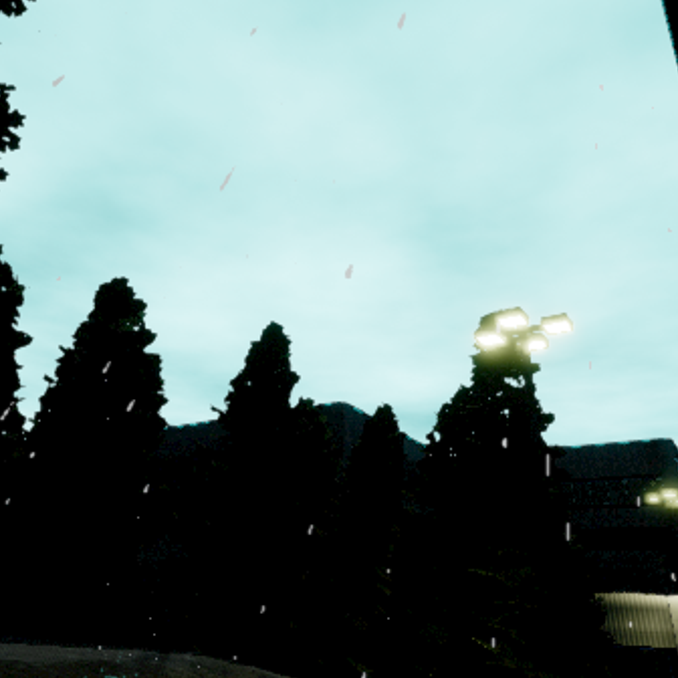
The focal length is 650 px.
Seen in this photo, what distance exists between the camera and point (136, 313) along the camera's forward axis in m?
31.4

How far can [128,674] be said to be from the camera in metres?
16.4

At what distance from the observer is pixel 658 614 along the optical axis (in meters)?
37.2

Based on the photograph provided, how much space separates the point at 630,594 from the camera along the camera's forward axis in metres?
38.1

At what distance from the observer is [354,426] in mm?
42852

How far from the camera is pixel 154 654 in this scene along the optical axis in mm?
21538
